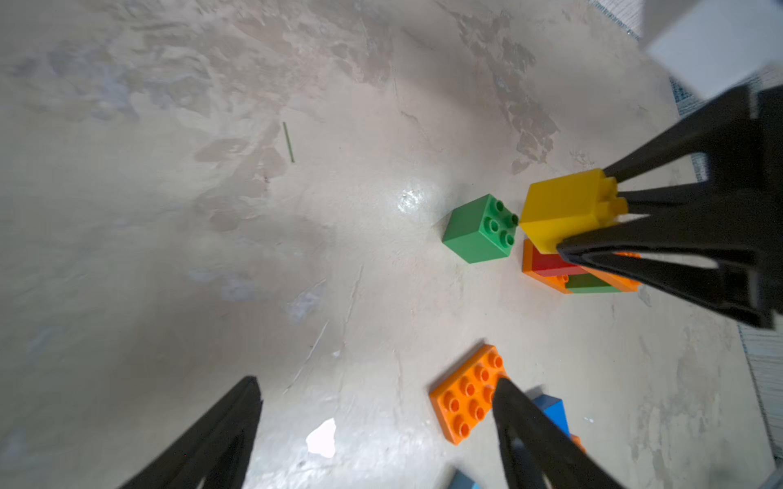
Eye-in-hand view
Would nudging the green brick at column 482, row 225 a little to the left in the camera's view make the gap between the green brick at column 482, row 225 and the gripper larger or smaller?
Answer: smaller
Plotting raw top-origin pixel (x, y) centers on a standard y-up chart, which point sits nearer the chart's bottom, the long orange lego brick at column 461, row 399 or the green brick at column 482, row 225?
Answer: the green brick
